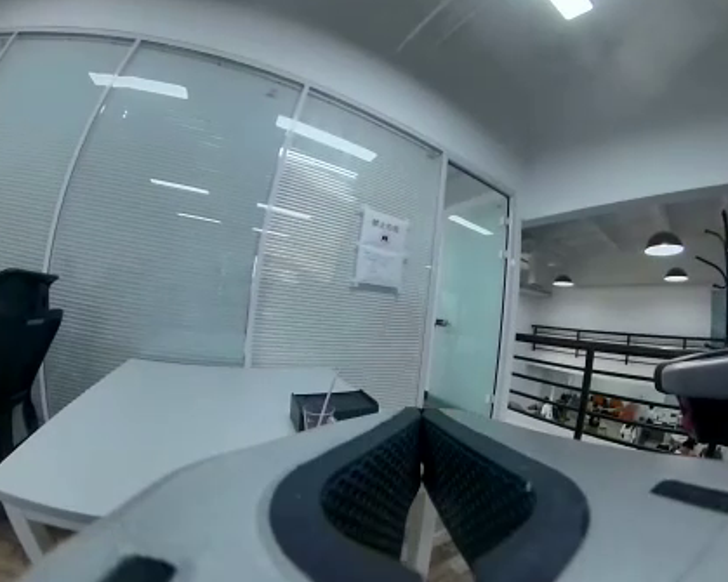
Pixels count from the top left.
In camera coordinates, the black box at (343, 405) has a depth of 79 cm.
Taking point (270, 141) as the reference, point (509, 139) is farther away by 90 cm.
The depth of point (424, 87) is 178 cm.
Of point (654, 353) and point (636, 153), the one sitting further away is point (654, 353).
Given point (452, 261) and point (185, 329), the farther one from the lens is point (452, 261).
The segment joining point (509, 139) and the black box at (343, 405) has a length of 291 cm.
